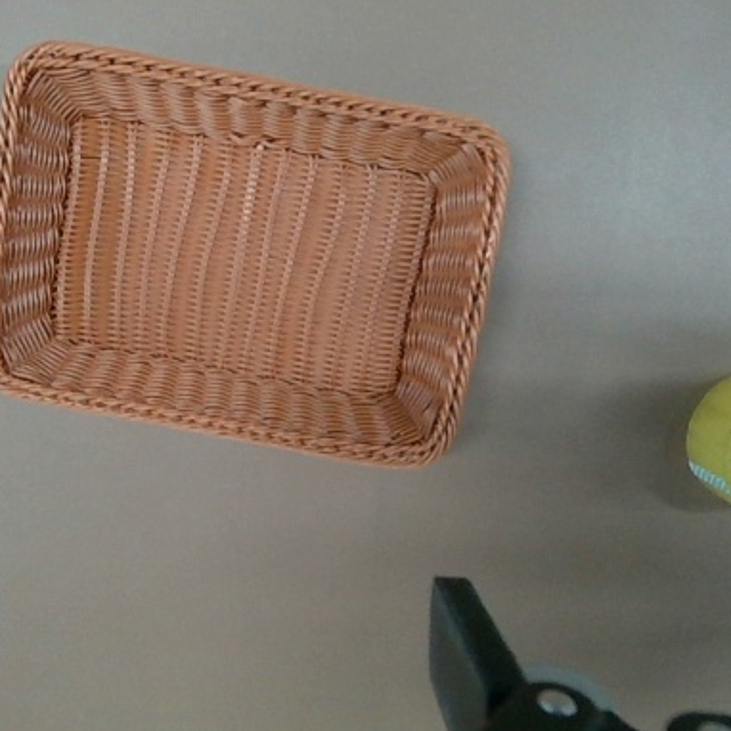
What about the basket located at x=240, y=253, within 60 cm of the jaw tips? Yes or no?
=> yes
